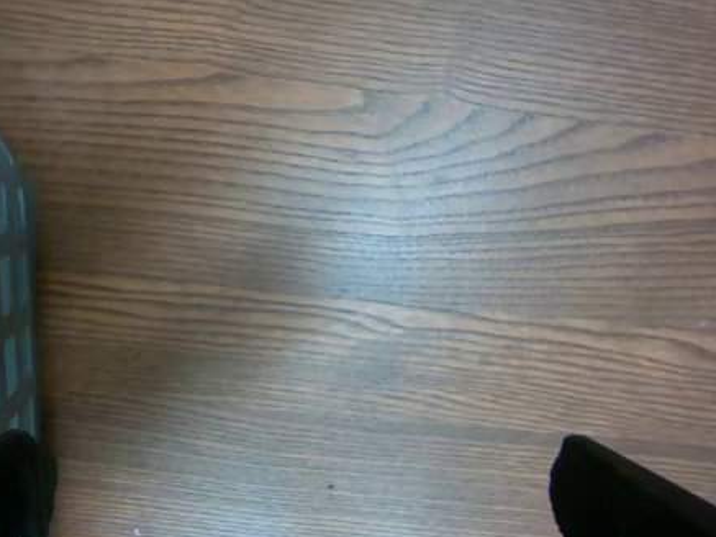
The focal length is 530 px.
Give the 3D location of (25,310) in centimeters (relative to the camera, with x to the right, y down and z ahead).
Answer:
(-17.0, 2.1, 25.5)

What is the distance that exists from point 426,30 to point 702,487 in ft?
1.12

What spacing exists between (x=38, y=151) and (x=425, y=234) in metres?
0.23

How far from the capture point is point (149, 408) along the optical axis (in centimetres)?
30.6

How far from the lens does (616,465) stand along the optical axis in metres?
0.08

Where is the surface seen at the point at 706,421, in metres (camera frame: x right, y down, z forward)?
(0.223, 0.099, 0.366)

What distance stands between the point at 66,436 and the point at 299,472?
14.2cm

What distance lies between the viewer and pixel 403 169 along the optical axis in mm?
317

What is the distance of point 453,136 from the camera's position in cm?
32.0

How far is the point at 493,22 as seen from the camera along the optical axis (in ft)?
1.04

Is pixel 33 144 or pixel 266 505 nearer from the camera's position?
pixel 33 144

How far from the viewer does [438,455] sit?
13.31 inches

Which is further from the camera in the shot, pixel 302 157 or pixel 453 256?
pixel 453 256

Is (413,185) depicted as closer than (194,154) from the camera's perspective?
No

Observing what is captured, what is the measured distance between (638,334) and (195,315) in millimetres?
274

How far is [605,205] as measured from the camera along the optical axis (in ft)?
1.12

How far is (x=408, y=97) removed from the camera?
31.4 cm

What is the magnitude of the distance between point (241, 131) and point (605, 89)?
0.22 meters

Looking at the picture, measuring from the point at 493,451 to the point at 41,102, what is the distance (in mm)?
340

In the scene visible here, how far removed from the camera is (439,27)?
0.31 metres

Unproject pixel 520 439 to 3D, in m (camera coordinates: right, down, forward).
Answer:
(0.101, 0.108, 0.346)
